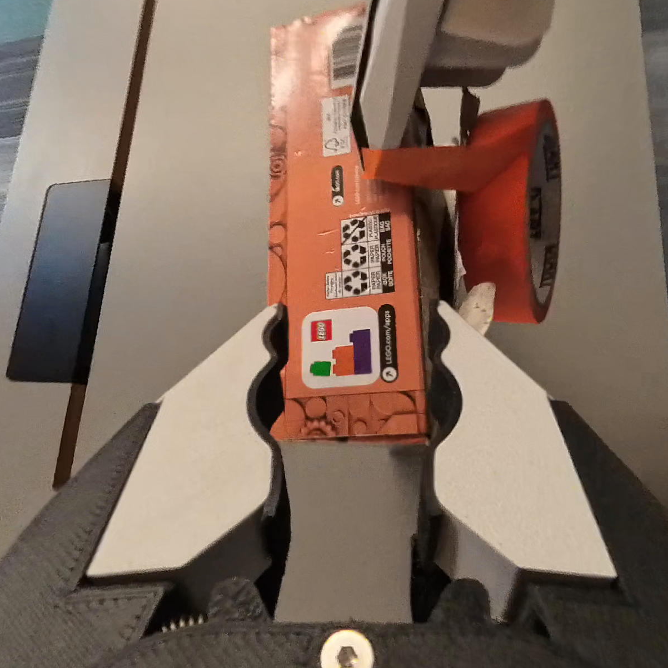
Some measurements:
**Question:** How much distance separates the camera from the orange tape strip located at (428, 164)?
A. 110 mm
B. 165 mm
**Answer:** B

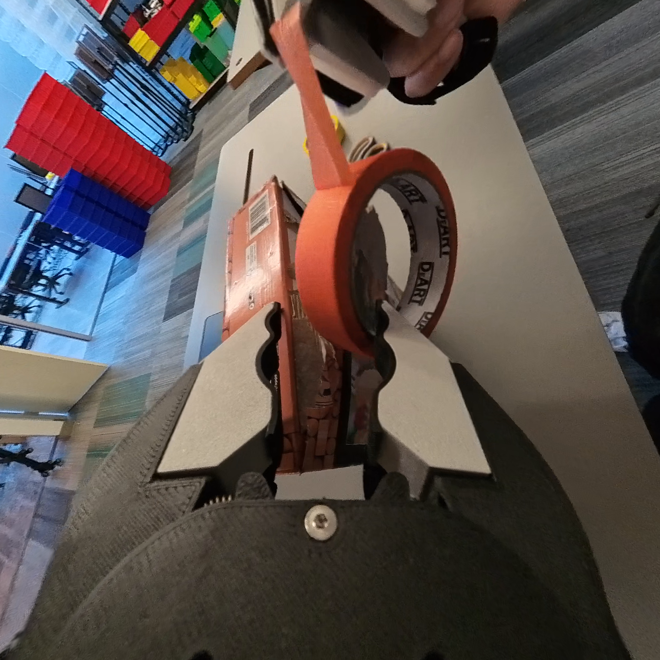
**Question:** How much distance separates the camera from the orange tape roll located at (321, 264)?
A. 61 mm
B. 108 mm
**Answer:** B

